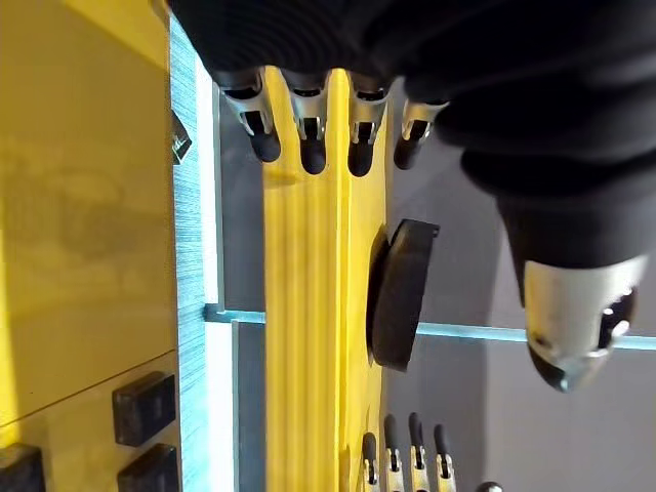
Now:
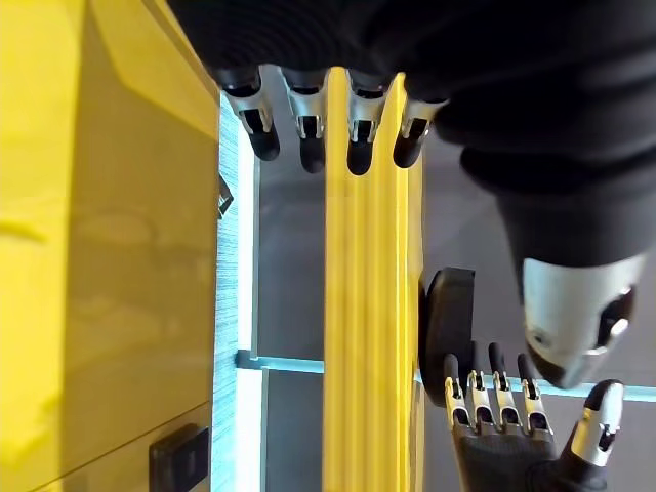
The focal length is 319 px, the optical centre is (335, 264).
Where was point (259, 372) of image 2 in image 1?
[229, 325]
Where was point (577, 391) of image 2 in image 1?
hidden
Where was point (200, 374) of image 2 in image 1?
[163, 324]
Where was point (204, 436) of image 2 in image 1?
[170, 382]
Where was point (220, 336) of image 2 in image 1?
[186, 289]
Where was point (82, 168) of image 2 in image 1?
[11, 94]
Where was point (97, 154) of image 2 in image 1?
[28, 79]
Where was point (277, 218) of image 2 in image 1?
[241, 168]
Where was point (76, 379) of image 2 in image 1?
[24, 324]
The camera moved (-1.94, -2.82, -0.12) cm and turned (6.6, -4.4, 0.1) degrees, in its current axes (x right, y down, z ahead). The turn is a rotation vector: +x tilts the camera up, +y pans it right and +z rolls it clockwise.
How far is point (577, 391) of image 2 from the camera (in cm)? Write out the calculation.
Match in image 1: hidden, so can't triangulate
Depth ≈ 74.3 cm
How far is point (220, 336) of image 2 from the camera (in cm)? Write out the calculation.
Match in image 1: (186, 289)
Lens distortion: small
Without the rotation = (186, 289) rotated by (-6.6, 4.4, -0.1) degrees = (213, 325)
Disparity in y = 325 - 336 = -11 px
Pixels from centre = 325 - 264 = 61 px
Depth = (focal length · move down - pixels from centre · move ahead) / disparity = (319 · (-2.82) - 61 · (-0.12)) / (-11) = (-899.58 - (-7.32)) / (-11) = -892.26 / (-11) = 81.1 cm
